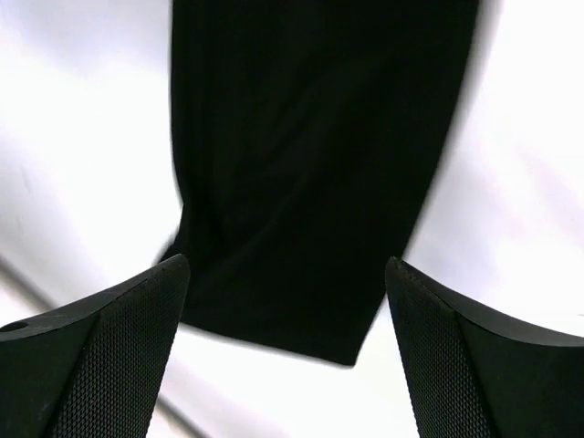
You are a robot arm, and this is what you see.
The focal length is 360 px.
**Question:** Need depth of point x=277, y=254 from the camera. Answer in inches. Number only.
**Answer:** 10

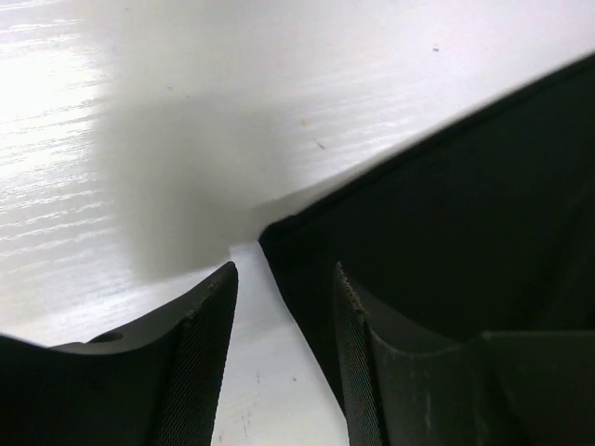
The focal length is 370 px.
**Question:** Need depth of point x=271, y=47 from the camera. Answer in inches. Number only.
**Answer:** 5

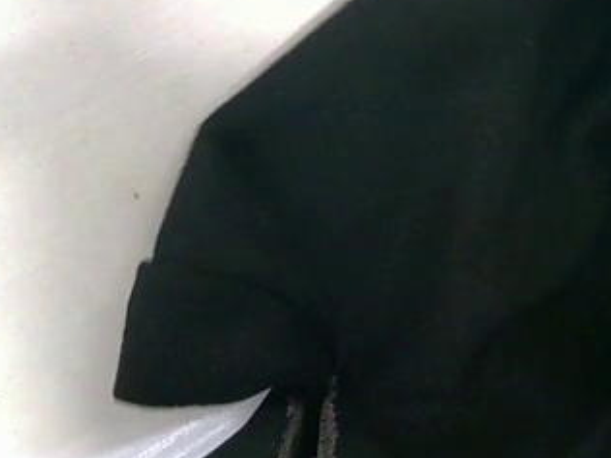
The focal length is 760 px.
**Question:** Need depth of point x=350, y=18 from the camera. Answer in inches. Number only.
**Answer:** 5

